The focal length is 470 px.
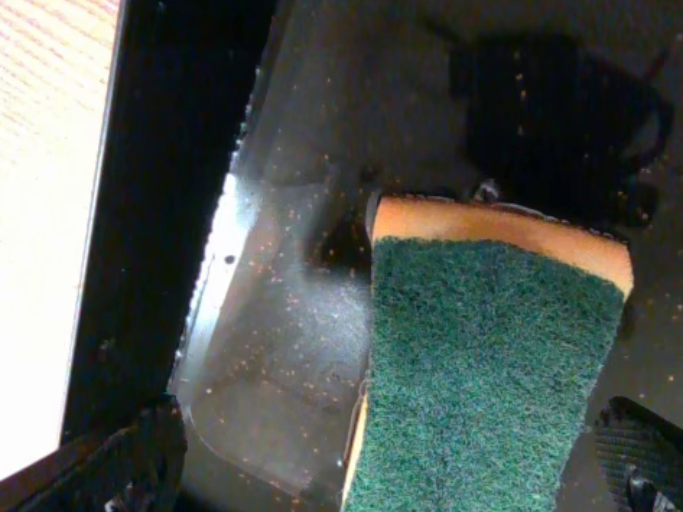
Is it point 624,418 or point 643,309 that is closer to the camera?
point 624,418

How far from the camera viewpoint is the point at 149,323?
0.14 meters

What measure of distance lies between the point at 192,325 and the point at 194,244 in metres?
0.03

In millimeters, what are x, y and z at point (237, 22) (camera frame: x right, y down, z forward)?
(-22, -50, 102)

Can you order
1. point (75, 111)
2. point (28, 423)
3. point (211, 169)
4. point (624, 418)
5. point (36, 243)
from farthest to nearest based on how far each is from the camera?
point (28, 423)
point (36, 243)
point (75, 111)
point (211, 169)
point (624, 418)

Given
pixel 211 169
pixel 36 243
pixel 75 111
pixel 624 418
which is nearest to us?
pixel 624 418

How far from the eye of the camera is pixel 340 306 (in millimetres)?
135

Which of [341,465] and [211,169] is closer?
[211,169]

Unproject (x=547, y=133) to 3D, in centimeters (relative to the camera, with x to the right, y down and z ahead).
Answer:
(4.7, -2.8, 10.2)

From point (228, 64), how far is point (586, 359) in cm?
9.9

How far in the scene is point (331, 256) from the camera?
0.427 ft

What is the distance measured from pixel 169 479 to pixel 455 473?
0.06m

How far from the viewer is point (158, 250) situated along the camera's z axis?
0.398 feet

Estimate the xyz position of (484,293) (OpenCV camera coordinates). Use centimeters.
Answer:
(2.8, 0.7, 9.0)

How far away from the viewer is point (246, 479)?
0.17m

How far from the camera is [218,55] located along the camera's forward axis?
0.338 ft

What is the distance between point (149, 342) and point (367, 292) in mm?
64

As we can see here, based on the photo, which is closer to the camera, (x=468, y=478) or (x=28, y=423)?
(x=468, y=478)

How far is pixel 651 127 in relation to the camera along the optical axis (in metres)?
0.10

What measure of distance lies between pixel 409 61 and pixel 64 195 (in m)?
0.12

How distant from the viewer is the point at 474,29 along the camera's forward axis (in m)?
0.10

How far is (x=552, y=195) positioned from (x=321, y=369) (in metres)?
0.08

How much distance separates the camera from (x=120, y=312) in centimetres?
12.1
